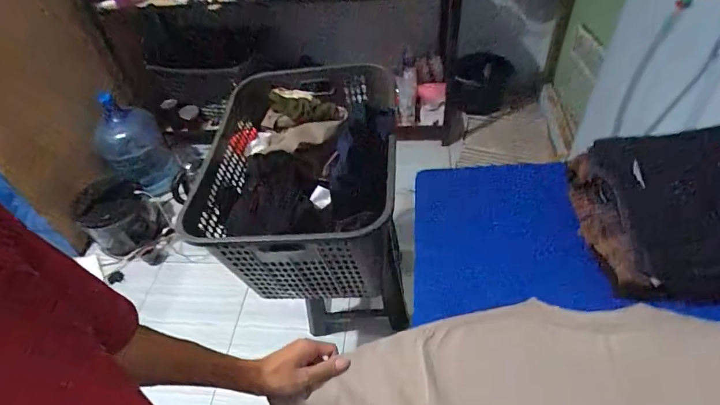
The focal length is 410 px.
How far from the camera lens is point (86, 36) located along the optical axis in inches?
69.95

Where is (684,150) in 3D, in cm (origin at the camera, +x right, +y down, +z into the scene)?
(52.8, -8.5, 67.1)

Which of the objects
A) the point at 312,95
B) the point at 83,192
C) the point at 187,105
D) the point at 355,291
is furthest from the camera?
the point at 187,105

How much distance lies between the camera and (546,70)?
2.06m

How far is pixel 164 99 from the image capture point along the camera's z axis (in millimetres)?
2260

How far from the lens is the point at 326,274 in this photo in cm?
89.0

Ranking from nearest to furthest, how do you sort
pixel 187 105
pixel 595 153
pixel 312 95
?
pixel 595 153 < pixel 312 95 < pixel 187 105

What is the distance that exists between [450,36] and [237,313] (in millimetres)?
1388

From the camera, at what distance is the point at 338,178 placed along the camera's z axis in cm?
91.2

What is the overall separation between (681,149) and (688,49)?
0.37 m

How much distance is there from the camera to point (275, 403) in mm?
531

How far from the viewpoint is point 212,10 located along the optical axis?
1.74 metres

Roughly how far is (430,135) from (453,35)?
0.52 m

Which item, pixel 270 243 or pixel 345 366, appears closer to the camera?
pixel 345 366

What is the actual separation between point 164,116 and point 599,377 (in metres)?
2.30

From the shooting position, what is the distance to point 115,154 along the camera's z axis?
1.80 metres

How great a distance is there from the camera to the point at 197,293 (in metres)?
1.68

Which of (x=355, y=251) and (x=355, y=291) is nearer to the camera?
(x=355, y=251)

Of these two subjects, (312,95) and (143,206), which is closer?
(312,95)

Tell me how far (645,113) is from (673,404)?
2.738ft

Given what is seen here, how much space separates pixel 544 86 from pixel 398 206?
107.6 cm

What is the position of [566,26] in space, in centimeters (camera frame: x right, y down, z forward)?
(88.0, -75.0, 175.4)

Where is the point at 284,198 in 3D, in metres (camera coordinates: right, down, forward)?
(-0.179, -0.010, 0.978)
